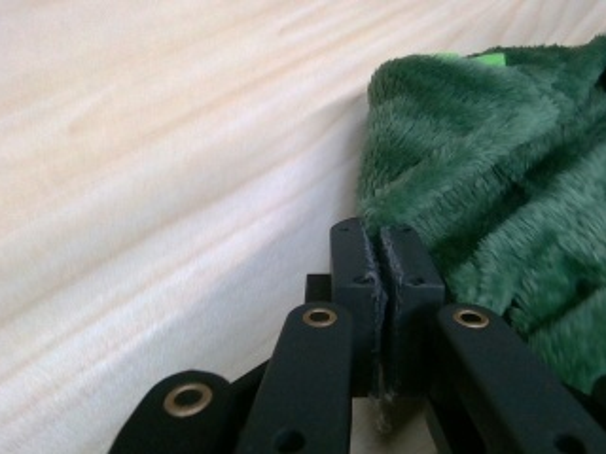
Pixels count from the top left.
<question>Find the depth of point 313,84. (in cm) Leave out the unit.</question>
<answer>18.0</answer>
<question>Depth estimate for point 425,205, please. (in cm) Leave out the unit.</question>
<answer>11.0</answer>
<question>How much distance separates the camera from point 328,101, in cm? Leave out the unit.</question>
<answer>17.7</answer>
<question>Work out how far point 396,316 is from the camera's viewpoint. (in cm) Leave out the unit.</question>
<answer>7.9</answer>
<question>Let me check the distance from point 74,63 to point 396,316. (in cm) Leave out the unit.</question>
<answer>16.0</answer>
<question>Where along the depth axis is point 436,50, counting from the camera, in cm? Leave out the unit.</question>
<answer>20.6</answer>
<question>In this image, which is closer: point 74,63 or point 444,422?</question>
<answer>point 444,422</answer>
